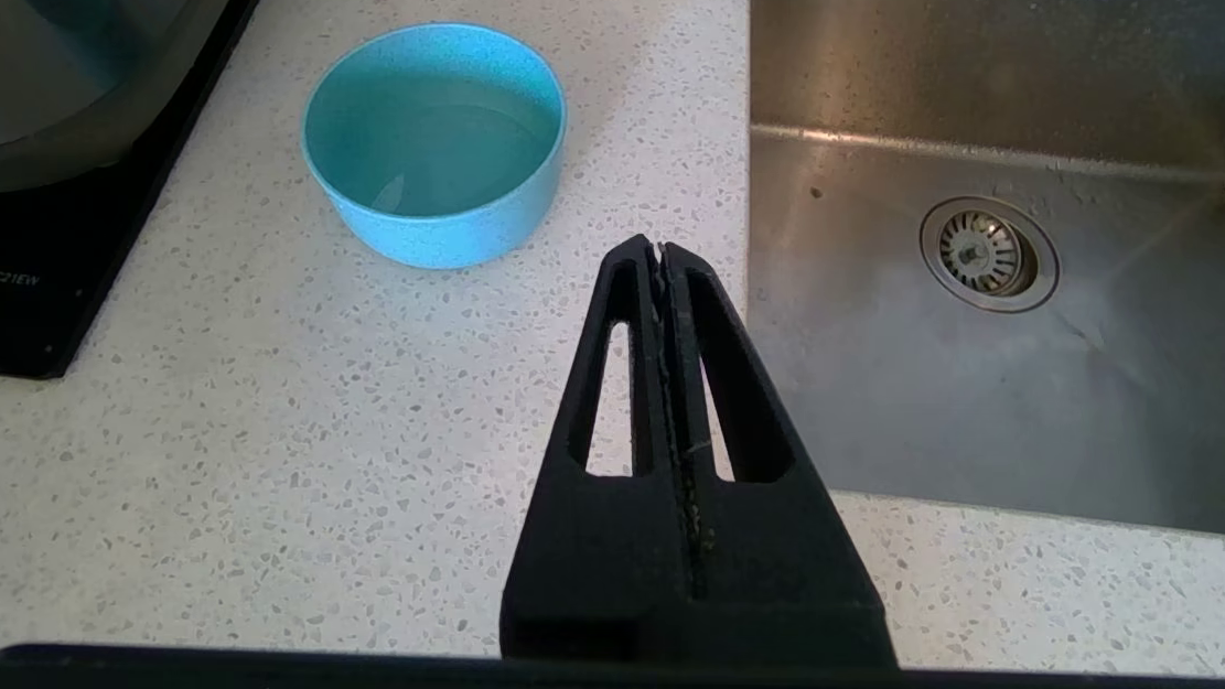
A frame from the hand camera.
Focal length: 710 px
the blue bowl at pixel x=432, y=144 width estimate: 111 mm
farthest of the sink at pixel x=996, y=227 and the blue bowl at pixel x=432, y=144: the sink
